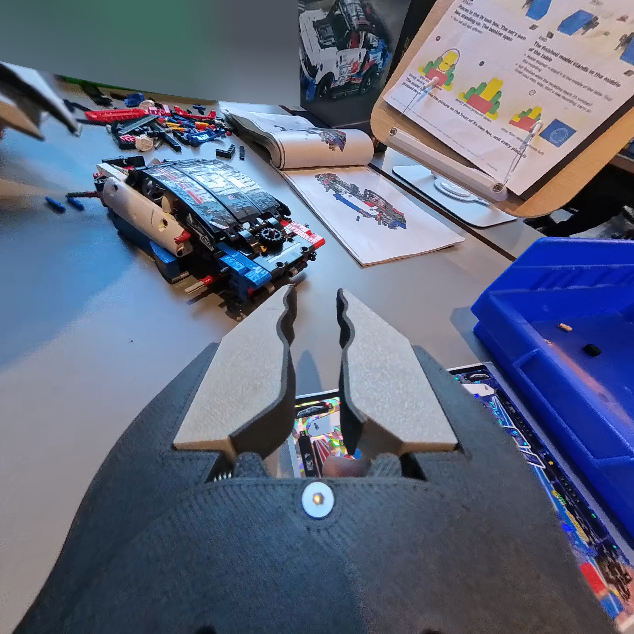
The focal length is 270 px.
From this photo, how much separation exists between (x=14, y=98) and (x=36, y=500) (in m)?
0.35

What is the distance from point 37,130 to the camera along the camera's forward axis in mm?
238

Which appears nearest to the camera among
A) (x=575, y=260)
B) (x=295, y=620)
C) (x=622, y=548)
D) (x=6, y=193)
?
(x=295, y=620)

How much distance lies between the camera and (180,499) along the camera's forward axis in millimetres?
50

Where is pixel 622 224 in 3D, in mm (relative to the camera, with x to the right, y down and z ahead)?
(2812, -849, 2448)

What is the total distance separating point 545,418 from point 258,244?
0.884 feet

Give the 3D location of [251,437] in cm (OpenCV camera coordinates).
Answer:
(-1.6, 3.0, 6.5)

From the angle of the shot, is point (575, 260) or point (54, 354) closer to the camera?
point (54, 354)

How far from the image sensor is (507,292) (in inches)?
9.59

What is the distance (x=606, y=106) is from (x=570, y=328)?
27.5 centimetres

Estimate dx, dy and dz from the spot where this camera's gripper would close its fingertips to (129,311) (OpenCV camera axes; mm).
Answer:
(-146, 10, 54)

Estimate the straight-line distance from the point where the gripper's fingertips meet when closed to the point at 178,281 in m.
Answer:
0.15

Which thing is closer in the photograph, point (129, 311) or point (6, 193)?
point (129, 311)

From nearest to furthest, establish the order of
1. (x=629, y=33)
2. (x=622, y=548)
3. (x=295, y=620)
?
1. (x=295, y=620)
2. (x=622, y=548)
3. (x=629, y=33)

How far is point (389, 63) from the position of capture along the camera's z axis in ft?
1.58

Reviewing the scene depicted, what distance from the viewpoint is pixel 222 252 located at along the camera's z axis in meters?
0.20

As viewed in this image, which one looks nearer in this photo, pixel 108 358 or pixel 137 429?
pixel 137 429

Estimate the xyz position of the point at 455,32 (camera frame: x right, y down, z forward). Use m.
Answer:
(0.208, -0.426, 0.399)

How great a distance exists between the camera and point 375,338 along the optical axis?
98mm

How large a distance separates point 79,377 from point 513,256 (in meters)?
0.53

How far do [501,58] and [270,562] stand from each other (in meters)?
0.58

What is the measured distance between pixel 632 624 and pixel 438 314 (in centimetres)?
22.3

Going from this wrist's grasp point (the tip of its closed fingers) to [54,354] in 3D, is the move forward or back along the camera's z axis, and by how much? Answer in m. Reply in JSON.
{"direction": "forward", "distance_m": 0.021}

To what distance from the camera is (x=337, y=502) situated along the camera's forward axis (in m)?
0.05

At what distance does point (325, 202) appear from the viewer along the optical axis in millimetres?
383

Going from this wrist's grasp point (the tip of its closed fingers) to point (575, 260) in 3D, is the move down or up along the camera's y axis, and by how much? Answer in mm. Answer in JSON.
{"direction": "up", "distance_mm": 37}

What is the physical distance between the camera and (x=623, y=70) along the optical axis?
0.31 metres
